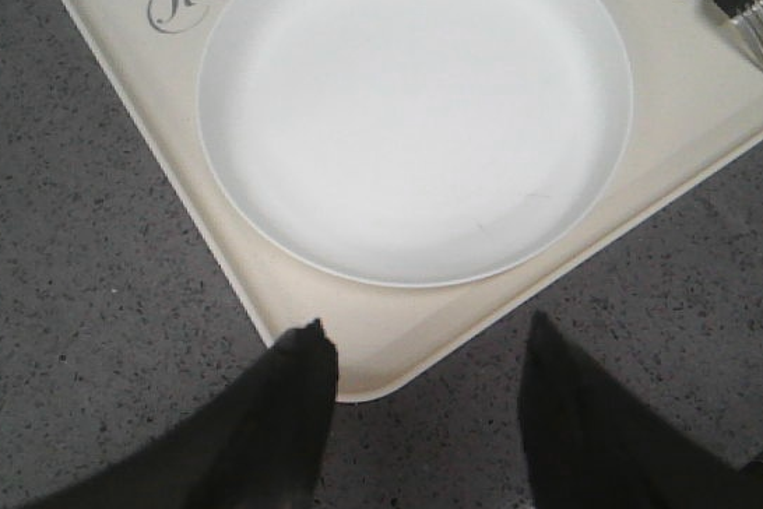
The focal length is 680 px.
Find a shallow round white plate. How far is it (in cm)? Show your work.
Position in the image: (415, 80)
Endpoints: (199, 101), (630, 101)
Size in the image = 630 - 199 = 431 px
Real size ≈ 18.5 cm
Distance from the camera = focal length × real size / size in the image = 680 × 18.5 / 431 = 29.2 cm
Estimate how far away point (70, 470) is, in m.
0.251
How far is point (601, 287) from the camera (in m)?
0.279
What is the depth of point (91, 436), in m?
0.256
